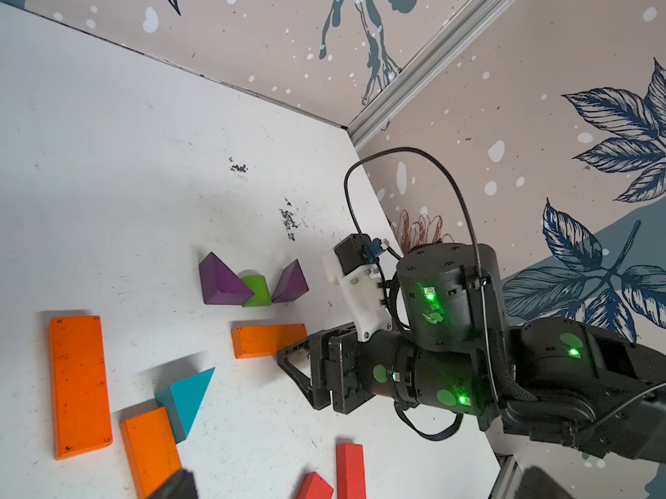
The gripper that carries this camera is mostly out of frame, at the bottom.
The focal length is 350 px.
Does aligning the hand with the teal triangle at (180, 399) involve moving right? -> no
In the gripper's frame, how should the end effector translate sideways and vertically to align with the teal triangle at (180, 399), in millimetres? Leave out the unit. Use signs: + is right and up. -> -136, -107
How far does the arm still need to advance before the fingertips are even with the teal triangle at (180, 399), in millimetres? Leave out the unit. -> 141
